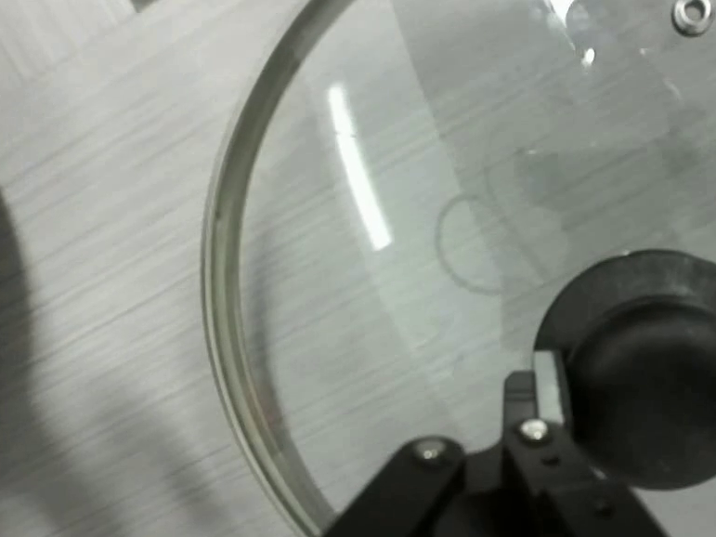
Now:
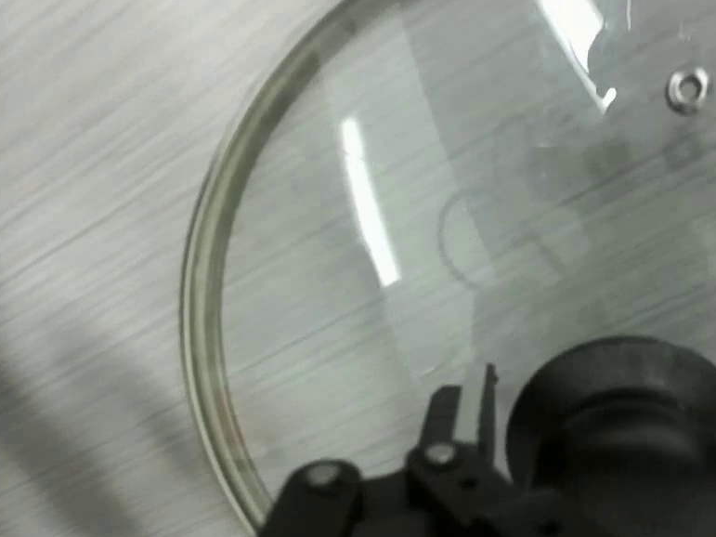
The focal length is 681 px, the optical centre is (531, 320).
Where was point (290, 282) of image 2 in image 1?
[309, 350]
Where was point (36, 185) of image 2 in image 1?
[100, 267]
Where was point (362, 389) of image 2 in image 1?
[366, 445]
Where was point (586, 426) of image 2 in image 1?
moved
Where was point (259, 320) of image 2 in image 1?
[280, 384]
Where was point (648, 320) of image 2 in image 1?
hidden
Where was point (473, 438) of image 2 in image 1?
on the gripper
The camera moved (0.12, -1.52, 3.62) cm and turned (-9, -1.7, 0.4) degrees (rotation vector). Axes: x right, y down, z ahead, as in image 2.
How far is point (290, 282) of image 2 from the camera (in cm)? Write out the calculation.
In image 1: (309, 350)
Lens distortion: small
With the camera's turn undone = (309, 350) rotated by (9, 1.7, -0.4) degrees = (330, 244)
Shift in x = 330 - 290 = 40 px
Pixels from centre = 330 - 531 = -201 px
Depth = (focal length * move right - pixels from centre * move ahead) / shift = (681 * 0.12 - (-201) * 3.62) / 40 = (81.72 - (-727.62)) / 40 = 809.34 / 40 = 20.2 cm
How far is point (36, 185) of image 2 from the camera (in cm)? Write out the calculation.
In image 1: (100, 267)
Lens distortion: small
With the camera's turn undone = (100, 267) rotated by (9, 1.7, -0.4) degrees = (117, 162)
Shift in x = 117 - 36 = 81 px
Pixels from centre = 117 - 531 = -414 px
Depth = (focal length * move right - pixels from centre * move ahead) / shift = (681 * 0.12 - (-414) * 3.62) / 81 = (81.72 - (-1498.68)) / 81 = 1580.4 / 81 = 19.5 cm
